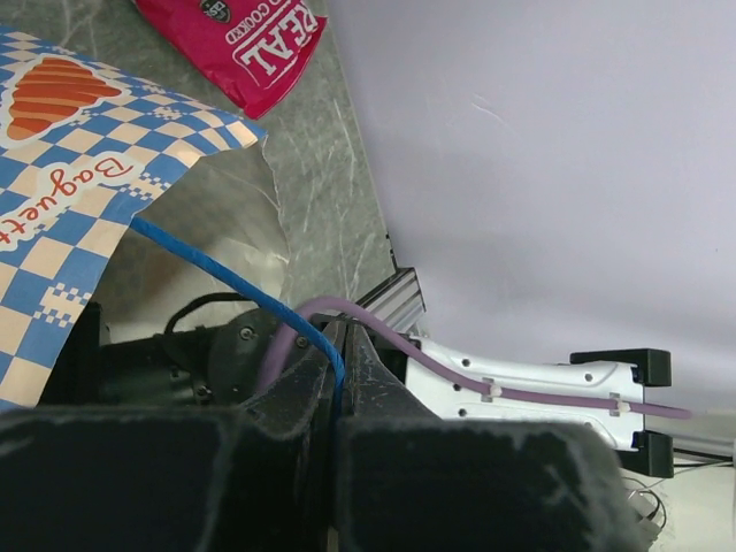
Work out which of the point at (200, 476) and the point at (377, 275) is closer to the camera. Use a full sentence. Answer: Of the point at (200, 476) and the point at (377, 275), the shallower in depth is the point at (200, 476).
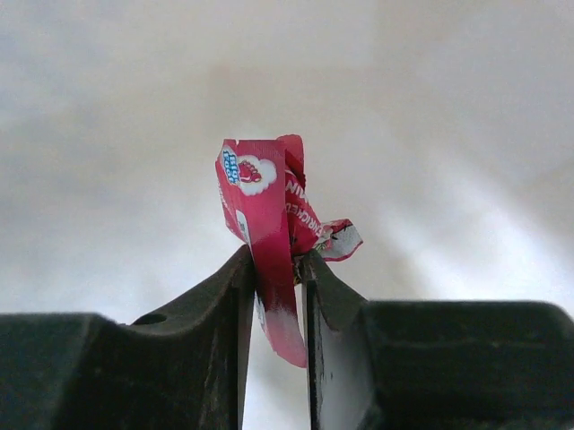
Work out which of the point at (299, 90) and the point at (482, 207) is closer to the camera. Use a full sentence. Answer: Of the point at (299, 90) and the point at (482, 207), the shallower in depth is the point at (299, 90).
